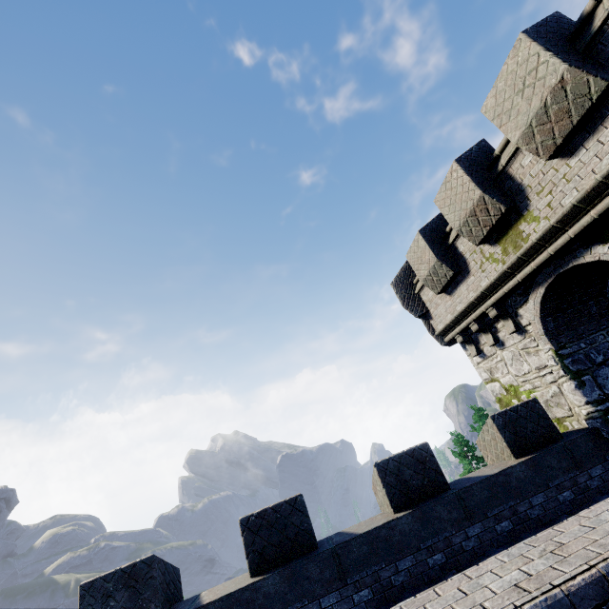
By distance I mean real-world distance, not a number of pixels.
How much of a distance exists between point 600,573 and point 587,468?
17.8ft

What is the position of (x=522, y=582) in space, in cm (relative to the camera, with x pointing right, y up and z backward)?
(191, -243, -266)

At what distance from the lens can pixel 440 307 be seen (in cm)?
1067

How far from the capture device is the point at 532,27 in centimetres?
534

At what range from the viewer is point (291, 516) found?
20.2ft

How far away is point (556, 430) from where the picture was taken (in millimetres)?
7000

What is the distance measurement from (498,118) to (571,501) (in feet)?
25.7

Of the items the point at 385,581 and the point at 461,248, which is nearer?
the point at 385,581

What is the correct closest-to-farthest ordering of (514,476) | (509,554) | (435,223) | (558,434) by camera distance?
(509,554)
(514,476)
(558,434)
(435,223)

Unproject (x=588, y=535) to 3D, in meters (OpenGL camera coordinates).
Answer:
(2.77, -2.25, -2.97)

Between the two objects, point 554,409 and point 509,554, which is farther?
point 554,409

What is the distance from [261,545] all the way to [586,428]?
7.65 metres

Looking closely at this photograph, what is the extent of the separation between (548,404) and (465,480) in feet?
11.4

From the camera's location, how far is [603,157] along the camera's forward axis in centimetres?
508

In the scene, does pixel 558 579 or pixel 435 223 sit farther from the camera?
pixel 435 223

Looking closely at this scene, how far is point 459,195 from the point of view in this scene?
301 inches

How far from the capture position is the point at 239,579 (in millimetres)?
5906

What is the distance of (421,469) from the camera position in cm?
658

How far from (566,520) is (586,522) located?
0.76 feet

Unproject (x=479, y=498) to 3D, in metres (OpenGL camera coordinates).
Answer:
(3.51, -3.89, -6.11)

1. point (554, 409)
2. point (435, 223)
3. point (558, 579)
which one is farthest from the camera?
point (435, 223)

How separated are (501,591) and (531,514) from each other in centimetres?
464

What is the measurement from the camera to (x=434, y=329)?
1138 centimetres
